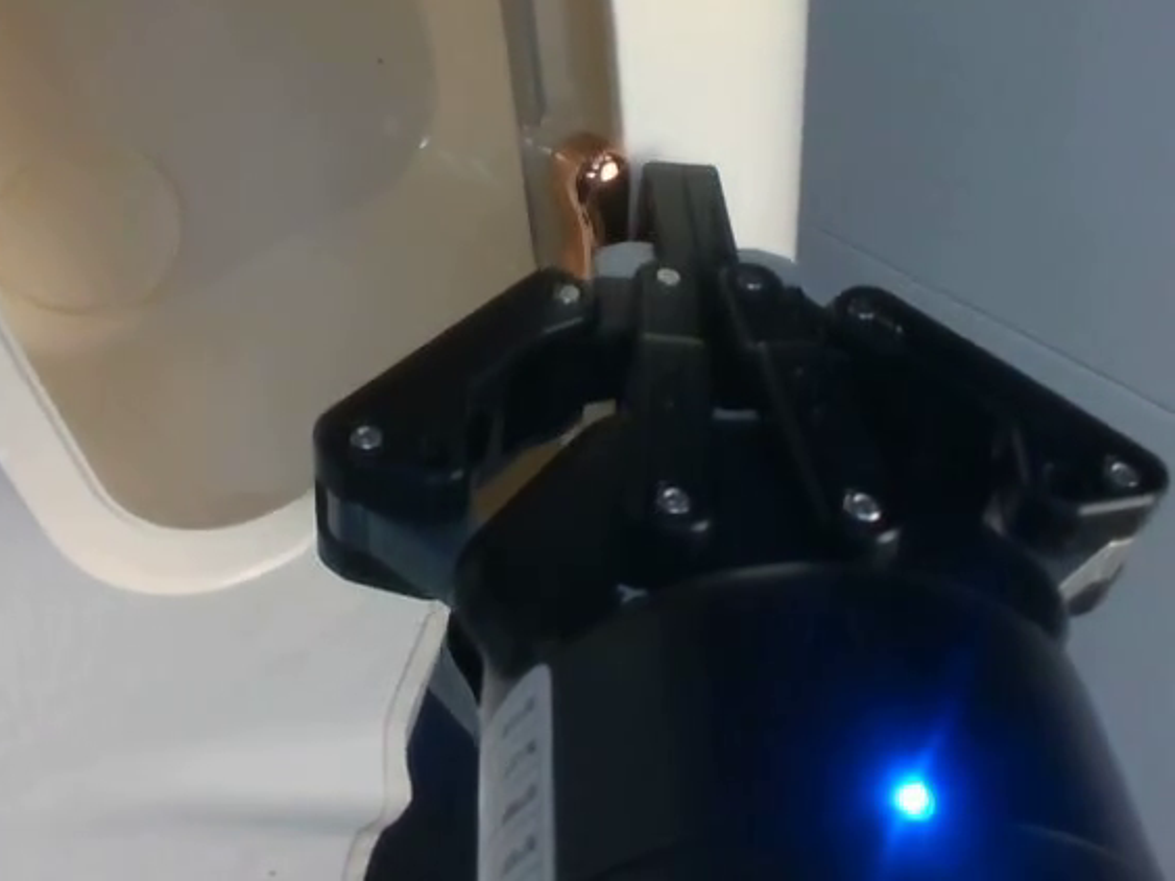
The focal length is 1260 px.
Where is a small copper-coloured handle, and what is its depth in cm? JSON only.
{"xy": [587, 161], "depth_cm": 24.7}
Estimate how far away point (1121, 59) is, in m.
0.961
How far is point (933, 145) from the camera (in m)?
1.112
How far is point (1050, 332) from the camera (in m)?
1.080
